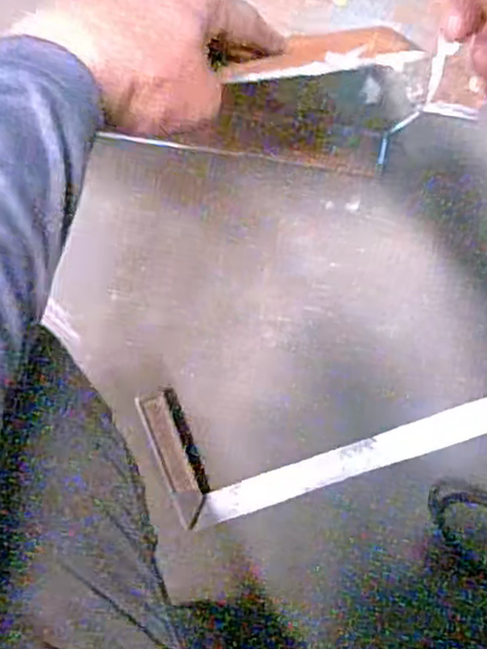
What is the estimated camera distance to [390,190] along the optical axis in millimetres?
640

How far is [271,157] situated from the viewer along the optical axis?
643 millimetres

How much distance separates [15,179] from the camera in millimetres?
300

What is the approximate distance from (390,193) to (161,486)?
1.072 ft

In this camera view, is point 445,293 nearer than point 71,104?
No

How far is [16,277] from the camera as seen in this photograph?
0.30 m

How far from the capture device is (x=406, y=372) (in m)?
0.66

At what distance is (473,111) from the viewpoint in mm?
610

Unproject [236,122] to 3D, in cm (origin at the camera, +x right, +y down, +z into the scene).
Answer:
(-0.3, -16.1, 63.6)

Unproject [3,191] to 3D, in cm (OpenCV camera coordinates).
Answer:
(-9.1, -4.8, 29.7)

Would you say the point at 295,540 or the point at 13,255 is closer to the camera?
the point at 13,255

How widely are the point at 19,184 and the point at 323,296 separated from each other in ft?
1.31

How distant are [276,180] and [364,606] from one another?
1.224 ft

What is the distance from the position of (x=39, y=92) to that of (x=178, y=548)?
426 mm

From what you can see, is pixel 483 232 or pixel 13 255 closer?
pixel 13 255

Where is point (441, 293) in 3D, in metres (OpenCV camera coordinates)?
(0.178, -0.025, 0.641)

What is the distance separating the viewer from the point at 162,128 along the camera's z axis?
369 mm

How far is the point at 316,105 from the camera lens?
2.073 ft

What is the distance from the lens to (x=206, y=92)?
1.251 ft

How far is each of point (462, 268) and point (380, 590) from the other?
28.9 cm

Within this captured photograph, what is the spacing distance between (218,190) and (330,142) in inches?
4.10
